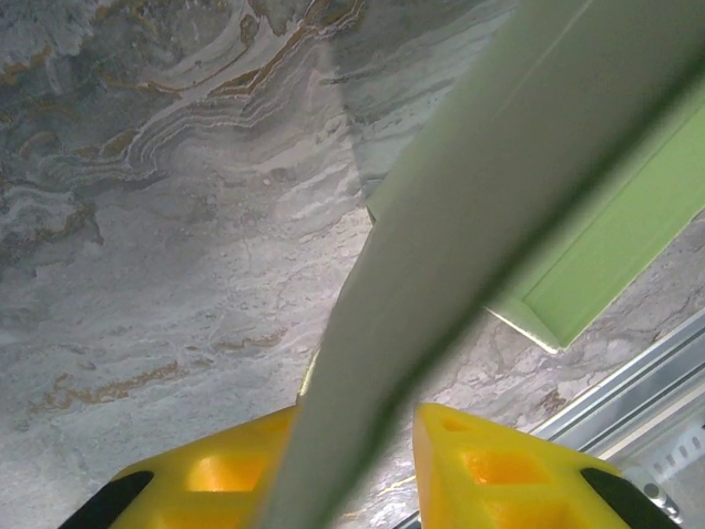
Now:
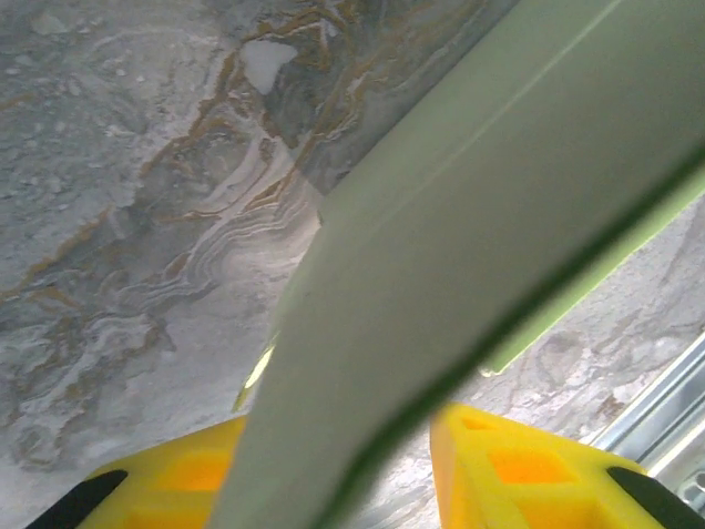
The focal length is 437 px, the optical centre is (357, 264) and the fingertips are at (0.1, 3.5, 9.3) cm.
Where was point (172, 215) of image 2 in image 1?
[123, 80]
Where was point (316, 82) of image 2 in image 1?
out of view
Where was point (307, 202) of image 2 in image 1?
[283, 103]
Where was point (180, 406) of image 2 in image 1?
[96, 310]
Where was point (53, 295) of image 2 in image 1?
out of view
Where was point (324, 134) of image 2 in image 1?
[316, 28]
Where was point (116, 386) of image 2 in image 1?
[23, 272]
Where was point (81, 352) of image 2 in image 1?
out of view
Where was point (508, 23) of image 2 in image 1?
out of view
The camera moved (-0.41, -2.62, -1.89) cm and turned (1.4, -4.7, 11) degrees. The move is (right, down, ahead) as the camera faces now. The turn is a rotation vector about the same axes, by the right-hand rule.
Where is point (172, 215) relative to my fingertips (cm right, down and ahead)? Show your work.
Same point in image 1: (123, 80)
Lens distortion: small
With the camera's turn undone = (123, 80) rotated by (-1.4, 4.7, -11) degrees = (141, 142)
Parallax in y = 142 - 215 = -73 px
Pixels from centre = 142 - 264 = -122 px
Depth = (focal length · move down - pixels from centre · move ahead) / parallax = (437 · (-2.62) - (-122) · (-1.89)) / (-73) = (-1144.94 - 230.58) / (-73) = -1375.52 / (-73) = 18.8 cm
Right of the camera = (x - centre x) · depth / focal length = (172 - 357) · 18.8 / 437 = -8.0 cm
Down from the camera = (y - centre y) · depth / focal length = (215 - 264) · 18.8 / 437 = -2.1 cm
From the fingertips = (right, down, depth) - fingertips = (-8.0, -2.1, 18.8) - (0.1, 3.5, 9.3) = (-8.1, -5.6, 9.5) cm
Is that point where the fingertips would close? no
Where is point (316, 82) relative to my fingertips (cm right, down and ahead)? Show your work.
Same point in image 1: out of view, so can't triangulate
Depth by eye ≈ 17.7 cm
Right of the camera = (x - centre x) · depth / focal length = (316 - 357) · 17.7 / 437 = -1.7 cm
Down from the camera = (y - centre y) · depth / focal length = (82 - 264) · 17.7 / 437 = -7.4 cm
From the fingertips = (right, down, depth) - fingertips = (-1.7, -7.4, 17.7) - (0.1, 3.5, 9.3) = (-1.8, -10.9, 8.4) cm
Is that point where the fingertips would close? no
